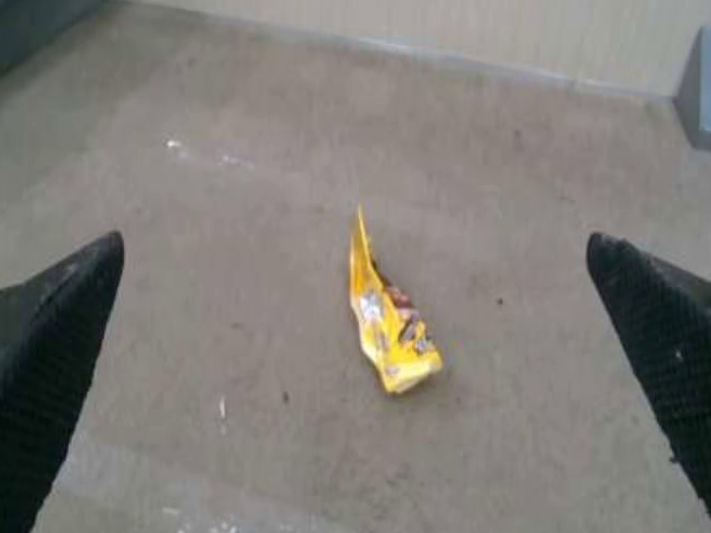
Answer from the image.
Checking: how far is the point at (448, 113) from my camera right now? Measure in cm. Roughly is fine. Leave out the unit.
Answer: 99
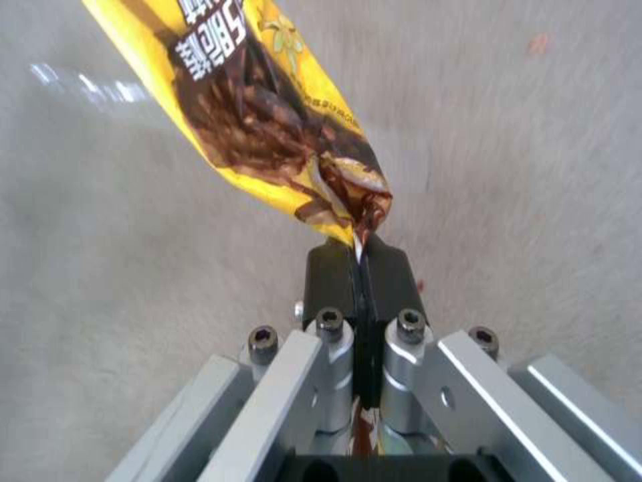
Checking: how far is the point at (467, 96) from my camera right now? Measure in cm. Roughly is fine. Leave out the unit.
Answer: 34
